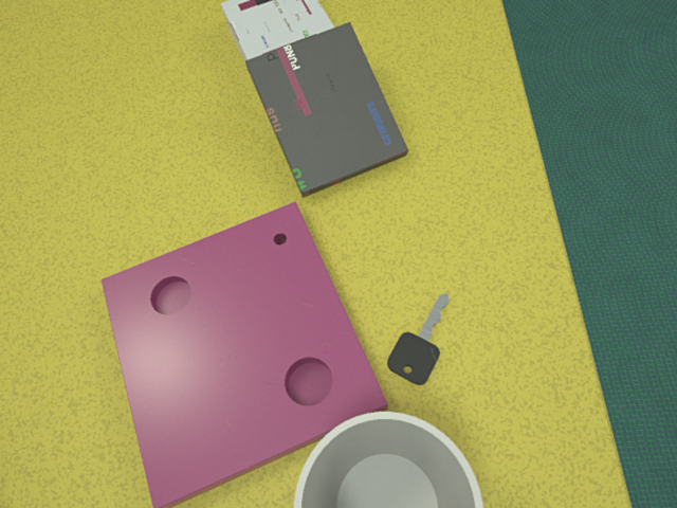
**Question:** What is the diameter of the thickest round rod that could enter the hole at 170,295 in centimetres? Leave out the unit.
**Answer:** 2.2

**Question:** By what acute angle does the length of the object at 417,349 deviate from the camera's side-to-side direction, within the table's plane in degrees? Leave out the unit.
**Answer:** 60

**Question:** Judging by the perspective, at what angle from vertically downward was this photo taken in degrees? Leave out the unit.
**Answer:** 26

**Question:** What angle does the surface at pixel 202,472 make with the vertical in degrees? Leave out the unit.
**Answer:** 90

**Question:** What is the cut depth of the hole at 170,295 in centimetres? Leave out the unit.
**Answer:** 0.8

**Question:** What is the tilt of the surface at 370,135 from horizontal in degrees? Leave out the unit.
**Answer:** 20

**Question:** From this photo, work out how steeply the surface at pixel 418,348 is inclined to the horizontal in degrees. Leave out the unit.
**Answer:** 0

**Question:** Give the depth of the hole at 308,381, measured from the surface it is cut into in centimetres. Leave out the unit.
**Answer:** 1.1

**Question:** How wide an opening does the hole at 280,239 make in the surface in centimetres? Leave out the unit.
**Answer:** 0.7

